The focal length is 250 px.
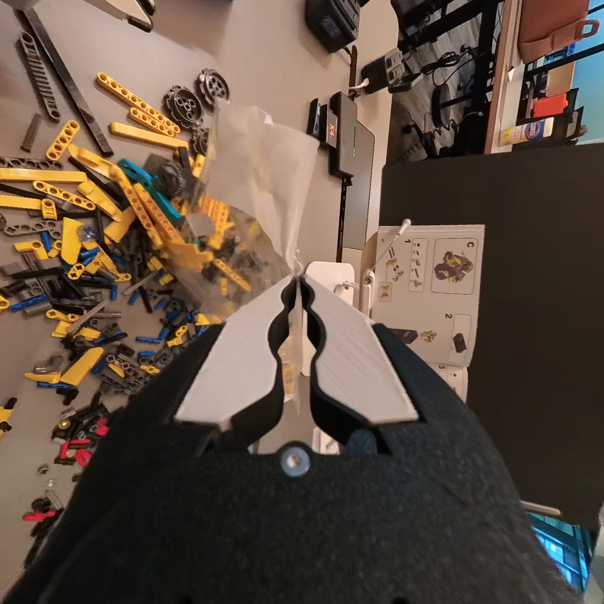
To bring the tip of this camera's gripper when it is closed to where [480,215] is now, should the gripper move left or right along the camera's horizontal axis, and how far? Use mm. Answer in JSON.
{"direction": "right", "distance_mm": 218}

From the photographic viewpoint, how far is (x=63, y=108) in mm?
214

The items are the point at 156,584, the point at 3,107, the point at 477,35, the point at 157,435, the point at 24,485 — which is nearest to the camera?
the point at 156,584

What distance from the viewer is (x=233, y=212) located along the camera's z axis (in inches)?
7.26

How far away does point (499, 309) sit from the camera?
1.025 feet

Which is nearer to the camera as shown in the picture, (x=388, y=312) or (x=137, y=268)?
(x=137, y=268)

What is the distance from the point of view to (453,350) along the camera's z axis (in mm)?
330

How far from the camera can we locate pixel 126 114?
0.246 meters

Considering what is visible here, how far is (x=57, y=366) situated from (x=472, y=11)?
2.698 meters

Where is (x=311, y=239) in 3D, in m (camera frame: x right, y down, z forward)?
(0.017, -0.114, 0.463)

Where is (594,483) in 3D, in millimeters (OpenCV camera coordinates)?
(359, 223, 311)

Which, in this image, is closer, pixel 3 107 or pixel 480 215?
pixel 3 107

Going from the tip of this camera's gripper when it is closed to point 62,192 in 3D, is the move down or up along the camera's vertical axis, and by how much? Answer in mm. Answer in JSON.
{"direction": "up", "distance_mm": 79}

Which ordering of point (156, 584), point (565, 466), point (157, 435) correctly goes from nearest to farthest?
point (156, 584) < point (157, 435) < point (565, 466)

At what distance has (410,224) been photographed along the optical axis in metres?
0.338

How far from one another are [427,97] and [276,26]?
9.629 ft

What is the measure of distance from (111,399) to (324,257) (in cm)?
38.6

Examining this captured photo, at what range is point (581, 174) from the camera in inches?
10.84

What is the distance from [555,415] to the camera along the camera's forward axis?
310mm

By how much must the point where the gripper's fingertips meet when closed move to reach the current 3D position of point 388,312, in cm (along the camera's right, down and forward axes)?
(12.0, 2.9, 19.8)

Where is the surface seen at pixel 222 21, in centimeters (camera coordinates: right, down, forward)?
(-9.4, -33.1, 29.9)

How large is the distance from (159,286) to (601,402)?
52.4cm

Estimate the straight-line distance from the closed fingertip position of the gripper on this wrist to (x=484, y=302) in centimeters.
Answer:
28.1

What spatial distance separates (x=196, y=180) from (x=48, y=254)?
0.479ft

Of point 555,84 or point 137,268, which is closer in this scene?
point 137,268

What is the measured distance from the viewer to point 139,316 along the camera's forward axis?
10.89 inches

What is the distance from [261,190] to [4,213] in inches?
8.61
